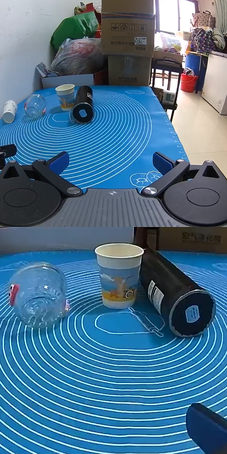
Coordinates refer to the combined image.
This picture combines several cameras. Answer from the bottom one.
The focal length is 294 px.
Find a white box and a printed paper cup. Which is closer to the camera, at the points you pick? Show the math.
White box: pixel (63, 236), depth ≈ 68.0 cm
Printed paper cup: pixel (119, 274), depth ≈ 40.3 cm
Compare the depths: 40.3 < 68.0
Closer: printed paper cup
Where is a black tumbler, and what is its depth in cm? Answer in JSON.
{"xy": [177, 293], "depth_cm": 34.3}
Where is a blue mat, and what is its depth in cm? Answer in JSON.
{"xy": [91, 385], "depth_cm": 30.2}
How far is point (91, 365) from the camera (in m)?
0.329
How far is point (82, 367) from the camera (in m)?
0.326
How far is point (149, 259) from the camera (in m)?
0.441
